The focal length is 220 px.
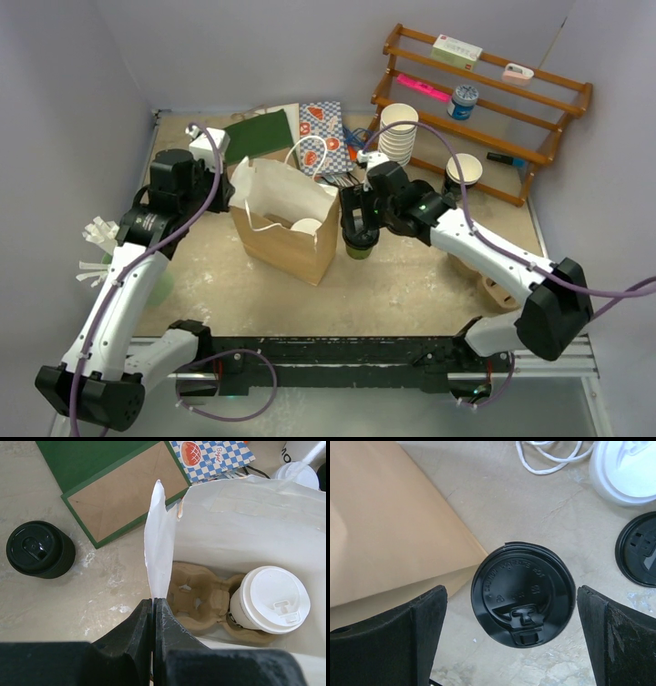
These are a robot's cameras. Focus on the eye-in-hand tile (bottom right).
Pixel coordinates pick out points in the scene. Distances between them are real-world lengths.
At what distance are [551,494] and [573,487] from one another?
2.7 cm

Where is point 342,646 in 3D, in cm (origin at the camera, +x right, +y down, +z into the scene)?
(-4.0, 2.2, 6.3)

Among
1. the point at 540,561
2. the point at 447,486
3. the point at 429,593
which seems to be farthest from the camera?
the point at 447,486

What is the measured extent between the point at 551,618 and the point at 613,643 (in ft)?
0.287

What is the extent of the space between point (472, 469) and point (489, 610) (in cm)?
19.7

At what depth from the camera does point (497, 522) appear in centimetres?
29.4

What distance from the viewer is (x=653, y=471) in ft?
0.657

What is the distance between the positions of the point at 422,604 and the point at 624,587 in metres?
0.246

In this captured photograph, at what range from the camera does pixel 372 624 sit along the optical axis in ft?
0.281

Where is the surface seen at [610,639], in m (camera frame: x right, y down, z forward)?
(0.053, 0.034, 0.094)

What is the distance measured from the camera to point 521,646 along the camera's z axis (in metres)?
0.179

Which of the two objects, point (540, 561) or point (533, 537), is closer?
point (540, 561)

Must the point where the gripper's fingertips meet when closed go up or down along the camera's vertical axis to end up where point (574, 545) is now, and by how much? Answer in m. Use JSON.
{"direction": "up", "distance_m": 0.040}

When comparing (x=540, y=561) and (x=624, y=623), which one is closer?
(x=624, y=623)

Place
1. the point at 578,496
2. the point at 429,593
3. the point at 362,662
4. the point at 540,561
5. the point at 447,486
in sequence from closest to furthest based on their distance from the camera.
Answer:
the point at 362,662 → the point at 429,593 → the point at 540,561 → the point at 578,496 → the point at 447,486

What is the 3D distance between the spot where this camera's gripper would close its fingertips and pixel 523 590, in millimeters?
26

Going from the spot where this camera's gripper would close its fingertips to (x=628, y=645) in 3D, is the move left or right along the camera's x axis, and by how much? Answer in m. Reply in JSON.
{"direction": "right", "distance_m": 0.039}

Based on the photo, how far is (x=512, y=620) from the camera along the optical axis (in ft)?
0.583

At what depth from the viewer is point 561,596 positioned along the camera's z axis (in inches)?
6.59

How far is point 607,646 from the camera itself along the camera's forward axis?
98 mm

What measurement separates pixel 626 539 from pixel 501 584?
0.542ft

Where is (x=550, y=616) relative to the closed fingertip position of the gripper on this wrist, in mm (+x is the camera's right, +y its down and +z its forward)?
(35, 26, 30)

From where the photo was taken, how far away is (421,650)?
0.110 m

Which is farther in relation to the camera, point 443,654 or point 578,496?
point 443,654

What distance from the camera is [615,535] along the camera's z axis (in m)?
0.255

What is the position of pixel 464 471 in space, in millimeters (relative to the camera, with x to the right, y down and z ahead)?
(-37, -121, 298)

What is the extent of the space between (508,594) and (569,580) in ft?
0.159
